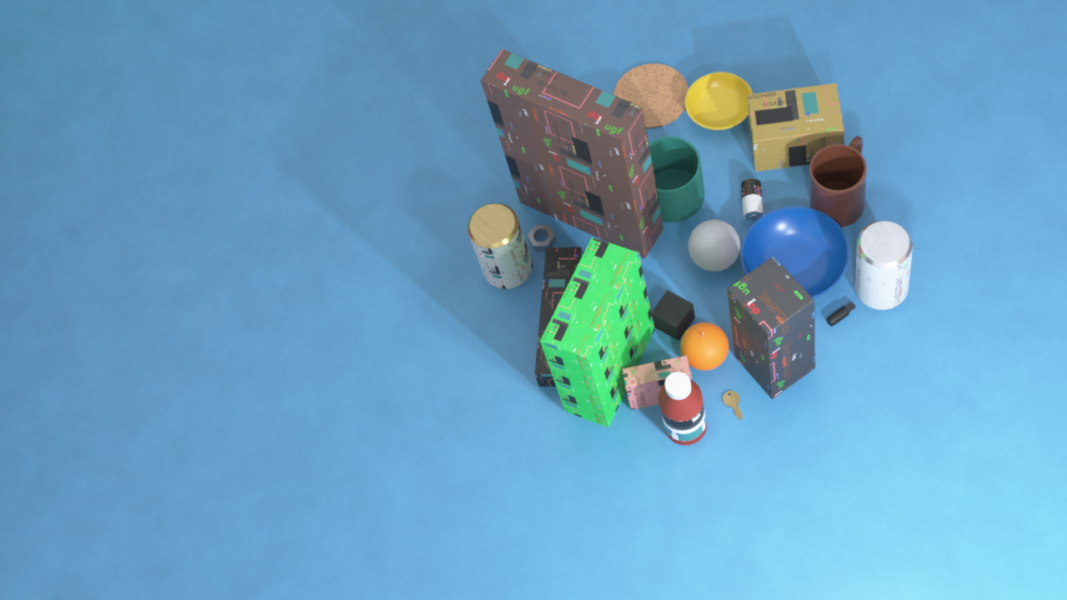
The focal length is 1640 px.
distance between the cube at pixel (673, 315) and the mug at pixel (677, 177): 23 cm
distance between the box at pixel (651, 380) and the ball at pixel (713, 245): 20 cm
distance between the spot at (759, 162) and the spot at (1016, 327): 39 cm
distance between the spot at (162, 87) and the spot at (503, 304): 65 cm
distance between the spot at (561, 342) and the spot at (812, 212): 43 cm
depth to the box at pixel (651, 380): 200 cm
the spot at (814, 228) z distance from camera: 212 cm
